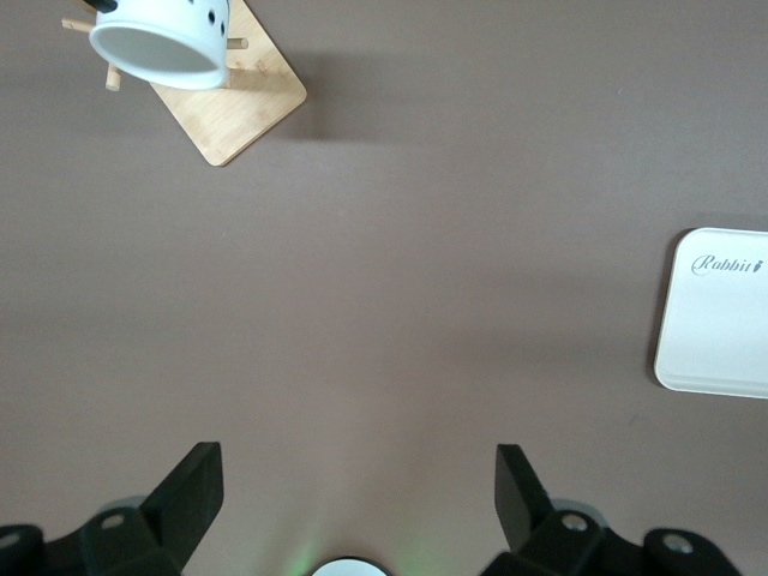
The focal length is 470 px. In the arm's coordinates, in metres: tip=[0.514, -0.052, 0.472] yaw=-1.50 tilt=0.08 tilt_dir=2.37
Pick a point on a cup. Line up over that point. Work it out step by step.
Cup: at (161, 43)
Where the gripper would land: (402, 288)
Offset right in the picture: about -0.155 m
Offset up in the picture: about 0.216 m
Picture right, in the arm's axes = (cos(yaw), sin(yaw)) = (cos(-1.50), sin(-1.50)) = (0.071, -0.997)
Picture up, in the arm's axes = (-sin(yaw), cos(yaw)) = (0.997, 0.071)
Move = offset right * picture right + offset up * picture up = -0.155 * (0.071, -0.997) + 0.216 * (0.997, 0.071) = (0.204, 0.170) m
New position = tip + move = (0.514, -0.052) + (0.204, 0.170) = (0.718, 0.118) m
Distance to move = sqrt(0.204^2 + 0.170^2) = 0.266 m
Lined up before the move (within 0.02 m)? 0.266 >= 0.02, so no
